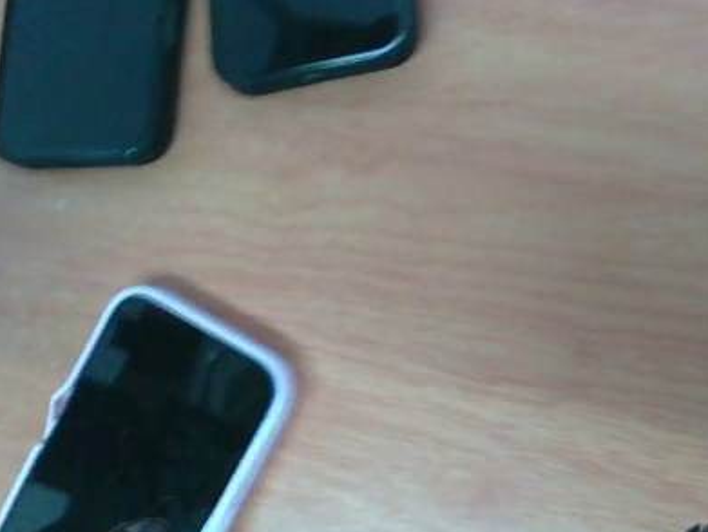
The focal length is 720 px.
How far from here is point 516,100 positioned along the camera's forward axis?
0.232m

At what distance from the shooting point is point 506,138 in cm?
23.0

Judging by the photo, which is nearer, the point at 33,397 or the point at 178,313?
the point at 178,313

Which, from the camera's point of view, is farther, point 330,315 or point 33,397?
point 33,397

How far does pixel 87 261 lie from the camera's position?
27.5 cm

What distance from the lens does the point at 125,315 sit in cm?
25.5

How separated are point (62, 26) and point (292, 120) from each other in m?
0.101

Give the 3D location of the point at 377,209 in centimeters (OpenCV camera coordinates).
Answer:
(0.8, -1.9, 24.1)

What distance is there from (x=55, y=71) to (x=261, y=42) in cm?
8.5

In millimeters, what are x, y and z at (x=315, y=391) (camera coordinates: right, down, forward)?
(-12, 42, 236)

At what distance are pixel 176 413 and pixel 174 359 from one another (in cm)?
1.8

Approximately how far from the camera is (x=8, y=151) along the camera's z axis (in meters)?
0.284

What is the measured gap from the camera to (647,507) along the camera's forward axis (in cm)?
19.5

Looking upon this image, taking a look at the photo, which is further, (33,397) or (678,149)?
(33,397)

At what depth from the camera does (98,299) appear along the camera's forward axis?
0.270m

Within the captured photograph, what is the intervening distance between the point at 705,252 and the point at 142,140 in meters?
0.193

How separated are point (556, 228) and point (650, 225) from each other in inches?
1.11

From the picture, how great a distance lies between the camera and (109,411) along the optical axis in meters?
0.250

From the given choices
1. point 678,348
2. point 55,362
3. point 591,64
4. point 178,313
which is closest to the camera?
point 678,348

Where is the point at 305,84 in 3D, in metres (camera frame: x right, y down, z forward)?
(-0.016, -0.063, 0.253)

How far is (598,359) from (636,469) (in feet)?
0.112

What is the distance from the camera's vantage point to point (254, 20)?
0.258 metres

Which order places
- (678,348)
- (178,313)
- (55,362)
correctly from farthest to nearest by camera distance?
(55,362)
(178,313)
(678,348)
